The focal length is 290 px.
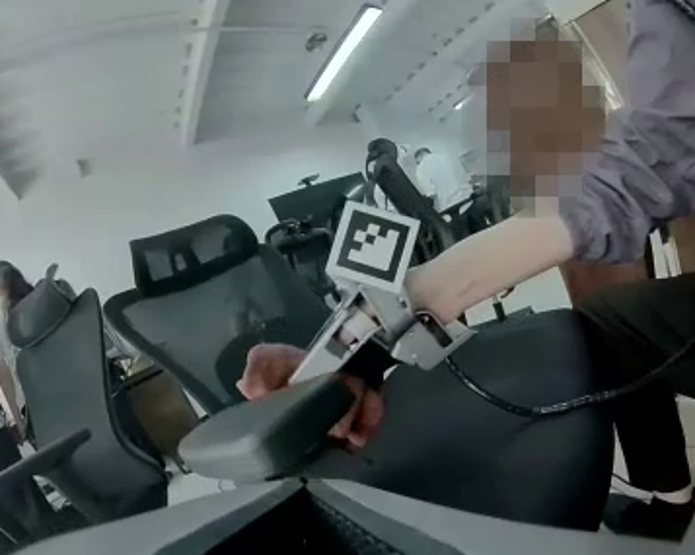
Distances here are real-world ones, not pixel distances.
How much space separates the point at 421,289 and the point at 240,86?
3.409 meters

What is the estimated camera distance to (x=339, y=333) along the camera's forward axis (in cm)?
25.9

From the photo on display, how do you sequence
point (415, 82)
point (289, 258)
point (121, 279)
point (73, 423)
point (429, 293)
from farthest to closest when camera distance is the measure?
point (415, 82) > point (121, 279) > point (289, 258) > point (73, 423) > point (429, 293)

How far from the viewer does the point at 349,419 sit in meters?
0.244

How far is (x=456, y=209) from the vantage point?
1774 mm

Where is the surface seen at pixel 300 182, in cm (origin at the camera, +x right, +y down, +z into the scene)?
(-49.8, -107.3, 326.1)

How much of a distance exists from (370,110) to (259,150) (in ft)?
7.437

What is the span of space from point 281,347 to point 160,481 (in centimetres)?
64.5

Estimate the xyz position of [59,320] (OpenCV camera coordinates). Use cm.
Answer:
(-85.2, 8.7, 62.7)

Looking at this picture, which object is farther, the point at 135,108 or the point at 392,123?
the point at 392,123

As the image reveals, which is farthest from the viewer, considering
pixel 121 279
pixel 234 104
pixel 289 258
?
pixel 234 104

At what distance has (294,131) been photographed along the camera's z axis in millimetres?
3702

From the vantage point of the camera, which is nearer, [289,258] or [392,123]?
[289,258]

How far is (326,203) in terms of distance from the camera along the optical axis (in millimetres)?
3168

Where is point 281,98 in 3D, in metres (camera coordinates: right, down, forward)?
(-0.717, -2.166, 3.308)

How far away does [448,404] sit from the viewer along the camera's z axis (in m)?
0.414

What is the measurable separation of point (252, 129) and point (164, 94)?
3.813 ft

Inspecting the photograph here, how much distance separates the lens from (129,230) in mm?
2308

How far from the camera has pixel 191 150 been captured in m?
2.877

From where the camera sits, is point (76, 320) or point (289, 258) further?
point (289, 258)

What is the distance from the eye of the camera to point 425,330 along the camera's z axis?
264mm

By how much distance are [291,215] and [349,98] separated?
92.03 inches

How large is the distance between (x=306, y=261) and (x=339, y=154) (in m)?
2.794
